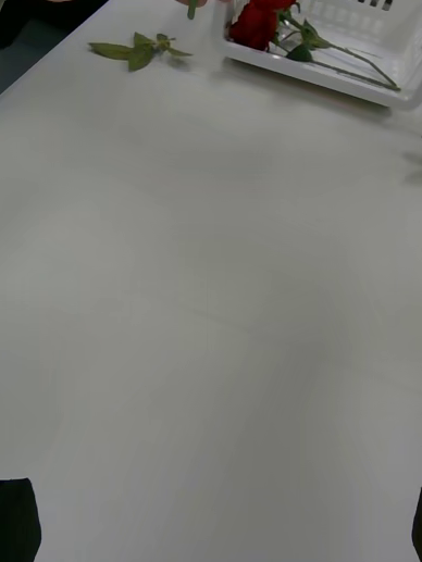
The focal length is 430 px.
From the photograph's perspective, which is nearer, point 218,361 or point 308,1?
point 218,361

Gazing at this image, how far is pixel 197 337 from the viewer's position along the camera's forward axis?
17.41 inches

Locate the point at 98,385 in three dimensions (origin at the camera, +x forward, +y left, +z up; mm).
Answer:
(402, 105, -98)

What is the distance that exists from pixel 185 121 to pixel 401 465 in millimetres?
524

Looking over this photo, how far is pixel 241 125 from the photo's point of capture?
2.114 feet

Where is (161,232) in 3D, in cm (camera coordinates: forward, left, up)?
(51.1, 5.8, 5.8)

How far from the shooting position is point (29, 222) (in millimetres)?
493

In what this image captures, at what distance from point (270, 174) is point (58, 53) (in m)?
0.396

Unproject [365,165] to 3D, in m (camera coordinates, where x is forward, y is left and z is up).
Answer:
(0.635, -0.234, 0.175)

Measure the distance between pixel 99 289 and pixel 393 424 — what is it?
33.1 centimetres

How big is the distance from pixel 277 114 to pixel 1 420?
1.859 ft

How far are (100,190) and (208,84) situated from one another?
0.293 meters

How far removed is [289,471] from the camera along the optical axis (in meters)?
0.382

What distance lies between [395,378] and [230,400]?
18.2cm

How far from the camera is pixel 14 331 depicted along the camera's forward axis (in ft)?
1.379

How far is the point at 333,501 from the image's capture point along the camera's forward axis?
37.3cm

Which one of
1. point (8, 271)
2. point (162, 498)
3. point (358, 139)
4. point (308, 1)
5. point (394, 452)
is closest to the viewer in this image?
point (162, 498)

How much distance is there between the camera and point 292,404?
0.417 metres

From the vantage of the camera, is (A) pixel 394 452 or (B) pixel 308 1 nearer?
(A) pixel 394 452

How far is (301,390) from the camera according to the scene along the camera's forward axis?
1.397 ft

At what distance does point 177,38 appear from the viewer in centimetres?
75.4

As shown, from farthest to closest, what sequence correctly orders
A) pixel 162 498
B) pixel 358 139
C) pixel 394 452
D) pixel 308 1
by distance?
1. pixel 308 1
2. pixel 358 139
3. pixel 394 452
4. pixel 162 498

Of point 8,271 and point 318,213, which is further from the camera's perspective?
point 318,213
